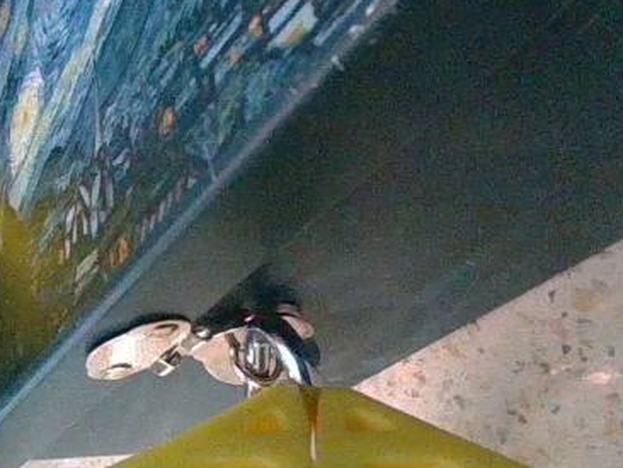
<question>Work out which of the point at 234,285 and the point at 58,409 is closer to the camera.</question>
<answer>the point at 234,285</answer>
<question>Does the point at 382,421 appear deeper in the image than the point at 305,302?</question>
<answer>no</answer>
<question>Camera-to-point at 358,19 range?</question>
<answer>about 0.056 m</answer>
